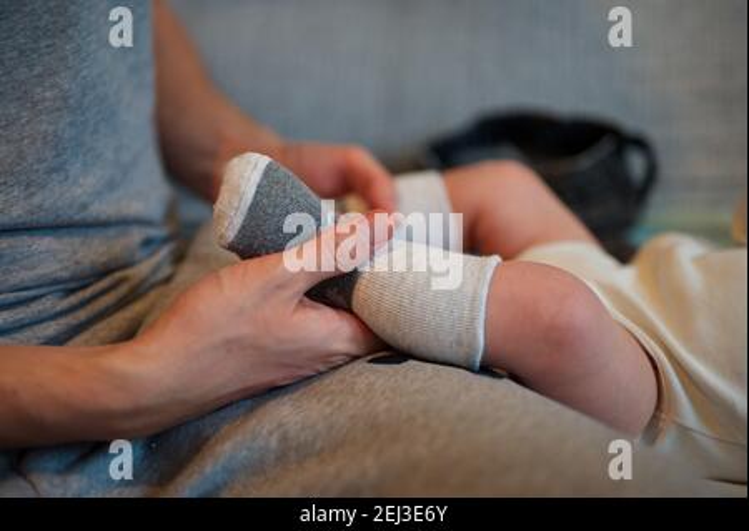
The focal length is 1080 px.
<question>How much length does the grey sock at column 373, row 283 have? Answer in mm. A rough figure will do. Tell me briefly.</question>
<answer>That's around 156mm.</answer>
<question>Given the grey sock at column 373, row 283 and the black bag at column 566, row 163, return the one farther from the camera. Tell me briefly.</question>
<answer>The black bag is further away.</answer>
